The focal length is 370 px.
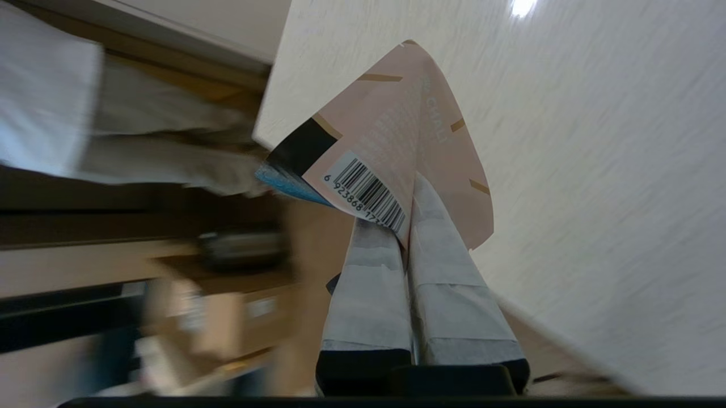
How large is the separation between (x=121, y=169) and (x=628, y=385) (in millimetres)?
1412

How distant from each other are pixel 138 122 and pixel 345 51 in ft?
3.74

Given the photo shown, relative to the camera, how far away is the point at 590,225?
0.725 ft

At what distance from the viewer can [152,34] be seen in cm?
126.2

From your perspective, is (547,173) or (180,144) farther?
(180,144)

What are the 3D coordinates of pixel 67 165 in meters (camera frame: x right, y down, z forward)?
(-0.855, -0.125, 1.051)

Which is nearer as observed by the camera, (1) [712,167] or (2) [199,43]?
(1) [712,167]

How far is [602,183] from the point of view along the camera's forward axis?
217 millimetres

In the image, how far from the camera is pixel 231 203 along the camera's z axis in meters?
2.04

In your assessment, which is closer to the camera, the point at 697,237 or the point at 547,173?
the point at 697,237

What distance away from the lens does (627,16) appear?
0.677ft

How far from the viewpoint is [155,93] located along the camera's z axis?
4.142 ft

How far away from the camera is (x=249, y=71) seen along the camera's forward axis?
1658mm

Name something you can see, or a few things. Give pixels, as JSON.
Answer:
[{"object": "pinkish-beige sachet", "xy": [408, 130]}]

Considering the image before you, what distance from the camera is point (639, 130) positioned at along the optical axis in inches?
8.05

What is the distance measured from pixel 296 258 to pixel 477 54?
162.7cm

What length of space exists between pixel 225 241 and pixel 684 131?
5.612ft

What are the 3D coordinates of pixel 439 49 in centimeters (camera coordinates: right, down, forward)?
(5.9, -12.3, 28.3)
